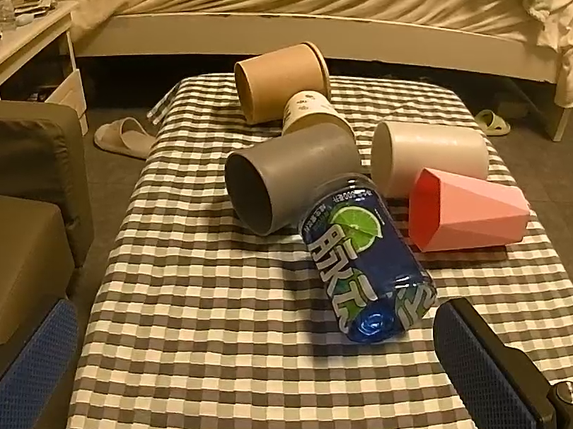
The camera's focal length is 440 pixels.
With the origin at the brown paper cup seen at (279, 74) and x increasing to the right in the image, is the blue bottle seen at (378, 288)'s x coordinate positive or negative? positive
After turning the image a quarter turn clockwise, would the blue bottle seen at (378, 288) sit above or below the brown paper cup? below
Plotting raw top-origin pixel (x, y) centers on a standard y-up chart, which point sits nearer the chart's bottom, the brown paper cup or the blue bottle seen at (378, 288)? the brown paper cup
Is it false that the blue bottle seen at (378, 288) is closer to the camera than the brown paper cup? no
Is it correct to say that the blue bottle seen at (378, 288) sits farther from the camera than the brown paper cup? no
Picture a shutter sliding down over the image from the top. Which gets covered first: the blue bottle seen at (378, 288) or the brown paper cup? the brown paper cup
